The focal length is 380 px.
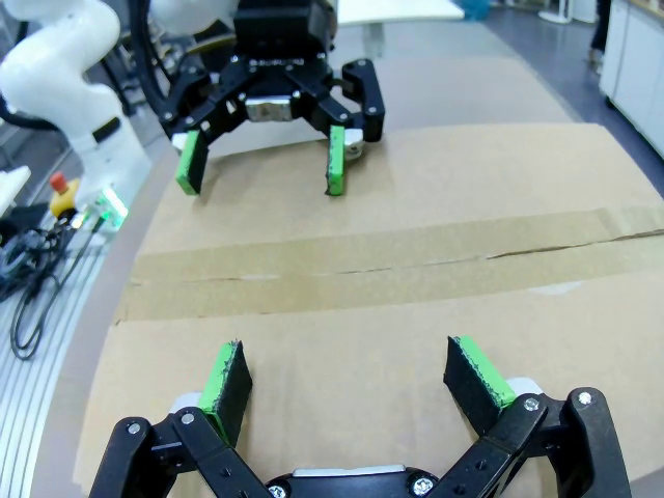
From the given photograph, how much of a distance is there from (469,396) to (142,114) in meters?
3.29

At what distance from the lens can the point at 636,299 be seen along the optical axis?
5.39 inches

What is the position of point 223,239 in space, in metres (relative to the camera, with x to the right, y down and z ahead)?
(-0.061, -0.010, 0.206)

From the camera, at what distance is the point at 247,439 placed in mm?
131

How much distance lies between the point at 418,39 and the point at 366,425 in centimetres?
343.5

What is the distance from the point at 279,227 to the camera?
0.675ft

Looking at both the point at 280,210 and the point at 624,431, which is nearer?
the point at 624,431

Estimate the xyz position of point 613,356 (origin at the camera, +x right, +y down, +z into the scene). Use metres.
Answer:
(0.117, 0.041, 0.123)

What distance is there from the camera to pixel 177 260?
0.20 metres

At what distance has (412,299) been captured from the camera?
6.45 inches

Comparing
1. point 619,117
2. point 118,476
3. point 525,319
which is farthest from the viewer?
point 619,117

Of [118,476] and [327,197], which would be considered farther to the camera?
[327,197]

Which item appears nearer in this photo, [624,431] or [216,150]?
[624,431]

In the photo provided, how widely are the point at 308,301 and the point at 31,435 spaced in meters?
0.54

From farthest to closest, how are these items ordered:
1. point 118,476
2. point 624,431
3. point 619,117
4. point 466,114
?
1. point 619,117
2. point 466,114
3. point 624,431
4. point 118,476

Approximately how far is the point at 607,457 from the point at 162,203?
0.27 m

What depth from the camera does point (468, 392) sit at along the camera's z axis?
0.11 meters

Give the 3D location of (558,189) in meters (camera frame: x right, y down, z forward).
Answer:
(0.136, -0.041, 0.198)

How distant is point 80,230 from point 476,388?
2.289 ft

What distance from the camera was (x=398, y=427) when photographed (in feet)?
0.41

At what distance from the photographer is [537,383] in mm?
125

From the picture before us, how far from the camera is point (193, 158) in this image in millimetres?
222

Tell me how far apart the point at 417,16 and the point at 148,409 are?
125.2 cm
